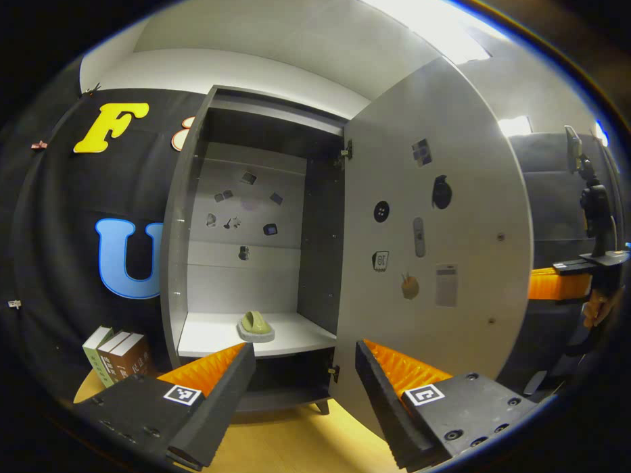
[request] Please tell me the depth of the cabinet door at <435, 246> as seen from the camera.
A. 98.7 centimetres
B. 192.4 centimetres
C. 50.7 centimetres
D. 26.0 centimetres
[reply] D
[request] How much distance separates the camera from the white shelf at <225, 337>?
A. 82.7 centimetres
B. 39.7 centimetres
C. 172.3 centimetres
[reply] B
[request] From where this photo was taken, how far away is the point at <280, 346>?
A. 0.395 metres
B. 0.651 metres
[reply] A
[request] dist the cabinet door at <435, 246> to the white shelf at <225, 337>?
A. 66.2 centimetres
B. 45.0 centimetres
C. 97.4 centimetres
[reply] B
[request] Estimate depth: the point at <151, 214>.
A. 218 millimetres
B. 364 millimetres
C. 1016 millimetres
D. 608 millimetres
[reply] D
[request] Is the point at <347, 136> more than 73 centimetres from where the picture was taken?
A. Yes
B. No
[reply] B
